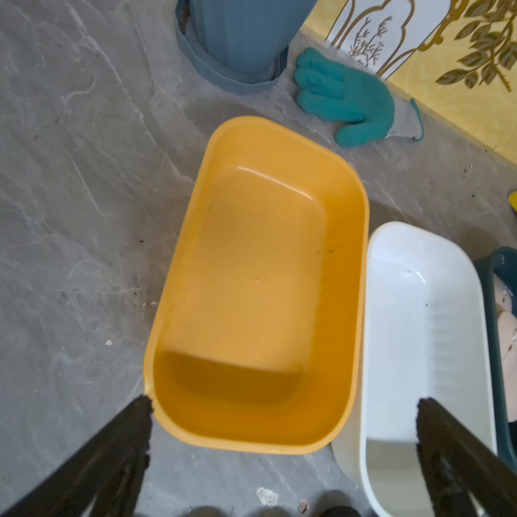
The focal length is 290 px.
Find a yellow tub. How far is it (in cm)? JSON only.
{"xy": [253, 350], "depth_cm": 27.0}
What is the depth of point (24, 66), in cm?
25.1
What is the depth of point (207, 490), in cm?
23.2
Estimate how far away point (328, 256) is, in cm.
31.6
